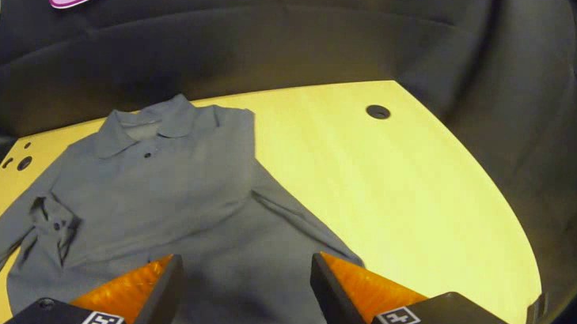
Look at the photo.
Operator: How far is the surface at column 44, row 213 from me, looking through this camera?
Robot: 0.261 metres
Operator: Which has more distance from the camera: the surface at column 51, row 235 or the surface at column 167, row 36?
Robot: the surface at column 167, row 36
Operator: From where this photo was taken, how far away is the surface at column 60, row 144?
Robot: 0.423 metres
Operator: Which is nearer to us in this shot, the surface at column 58, row 297 or the surface at column 157, row 50?
Robot: the surface at column 58, row 297
Operator: please estimate depth for the surface at column 248, row 298
Robot: 0.233 metres
